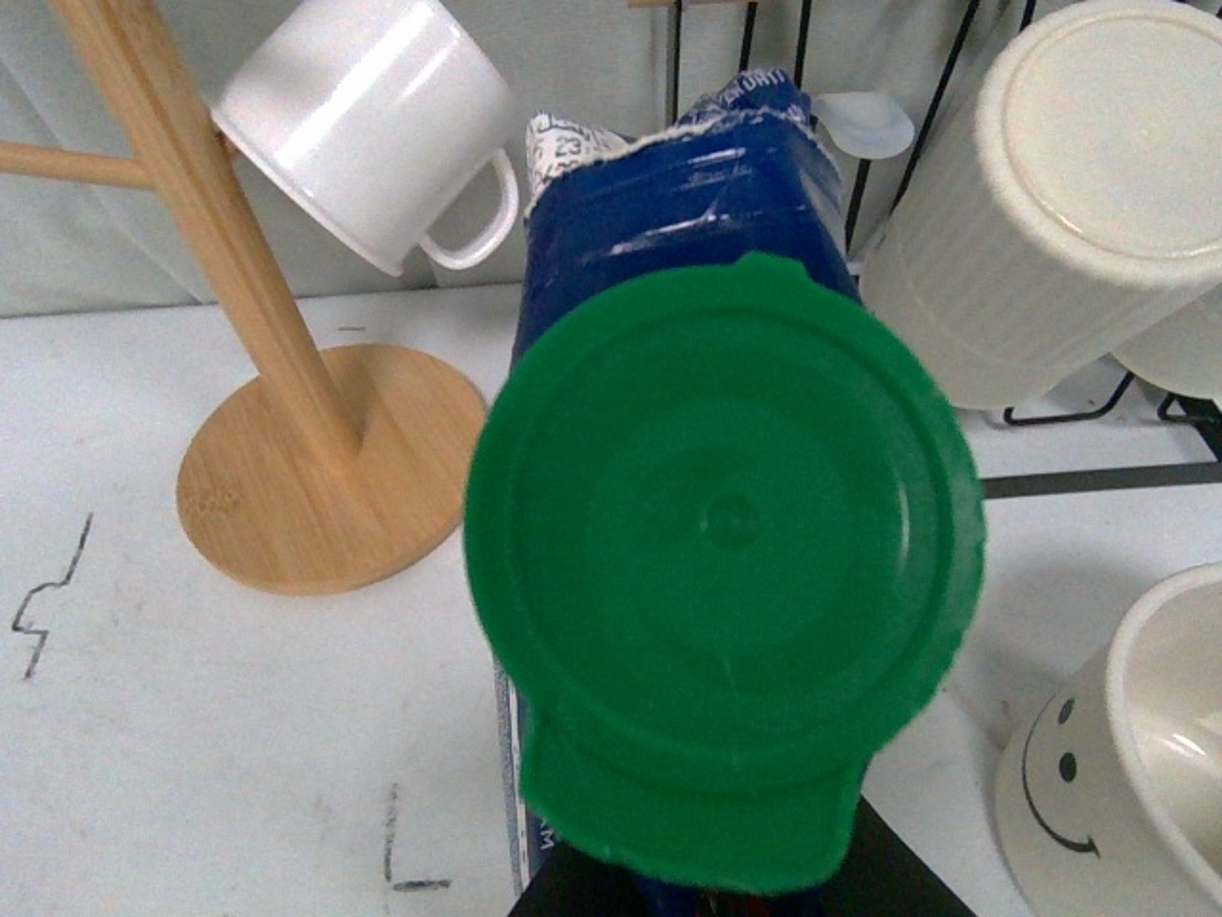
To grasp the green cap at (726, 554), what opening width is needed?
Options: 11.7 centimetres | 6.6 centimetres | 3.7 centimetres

3.7 centimetres

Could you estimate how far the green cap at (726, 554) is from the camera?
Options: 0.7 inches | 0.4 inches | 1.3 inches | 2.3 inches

2.3 inches

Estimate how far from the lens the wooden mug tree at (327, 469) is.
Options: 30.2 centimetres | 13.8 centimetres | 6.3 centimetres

30.2 centimetres

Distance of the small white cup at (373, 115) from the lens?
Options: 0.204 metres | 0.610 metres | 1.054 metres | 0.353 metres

0.204 metres

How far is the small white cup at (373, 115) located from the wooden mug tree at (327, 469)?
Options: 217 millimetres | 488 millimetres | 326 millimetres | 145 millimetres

145 millimetres

